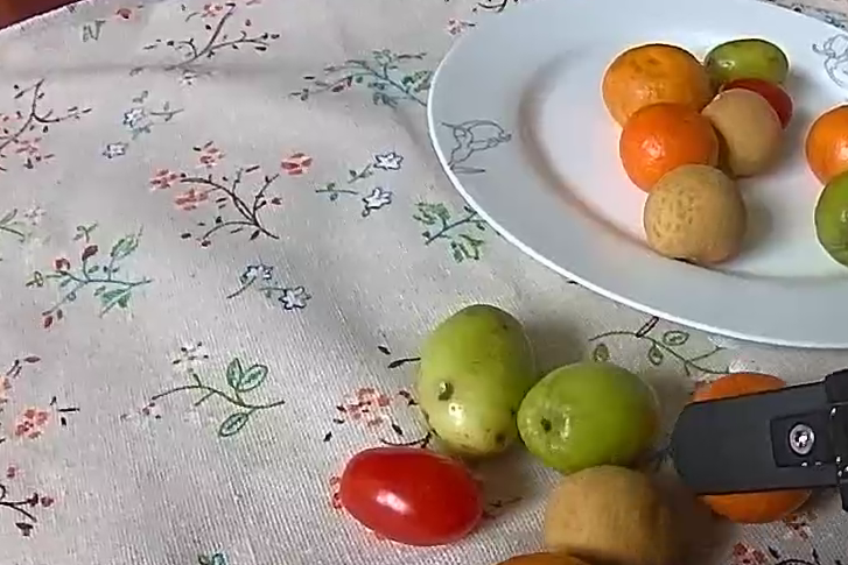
Prompt: If a box is put right beside the brown longan on its left-hand side in the picture, is it horizontally closer to the red tomato at [411, 495] than the brown longan is?
Response: Yes

Prompt: If the arm must grab whichever item is horizontally nearer the left edge of the image, which does it take, the brown longan or the red tomato at [411, 495]?
Response: The red tomato

